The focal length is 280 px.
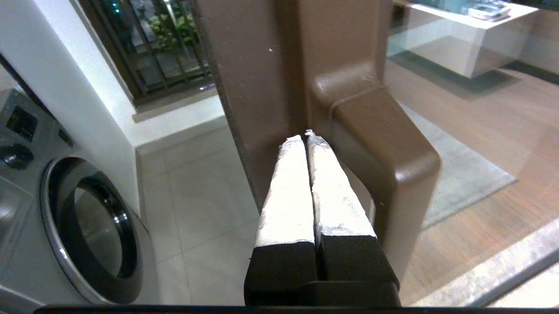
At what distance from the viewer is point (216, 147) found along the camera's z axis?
1.830 metres

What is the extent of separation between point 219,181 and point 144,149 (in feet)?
2.026

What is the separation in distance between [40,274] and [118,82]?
130.8 cm

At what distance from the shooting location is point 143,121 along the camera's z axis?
1.755m

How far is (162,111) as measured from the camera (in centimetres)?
178.6

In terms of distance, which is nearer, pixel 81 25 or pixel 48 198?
pixel 48 198

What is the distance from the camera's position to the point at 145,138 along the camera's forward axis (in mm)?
1826

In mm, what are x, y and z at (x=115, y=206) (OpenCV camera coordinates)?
(-623, 174, 1077)

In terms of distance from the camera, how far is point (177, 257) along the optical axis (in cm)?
135.1

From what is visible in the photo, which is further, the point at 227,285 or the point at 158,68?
the point at 158,68

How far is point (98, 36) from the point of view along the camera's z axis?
4.854 ft

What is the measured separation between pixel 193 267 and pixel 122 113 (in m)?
1.015

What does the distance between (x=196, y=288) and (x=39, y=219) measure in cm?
74.5

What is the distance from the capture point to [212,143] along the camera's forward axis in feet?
6.092

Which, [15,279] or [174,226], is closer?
[15,279]

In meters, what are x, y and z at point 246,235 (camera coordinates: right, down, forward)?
(-0.158, 0.364, 1.379)

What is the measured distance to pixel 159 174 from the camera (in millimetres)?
1734

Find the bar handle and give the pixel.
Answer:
(384, 157)
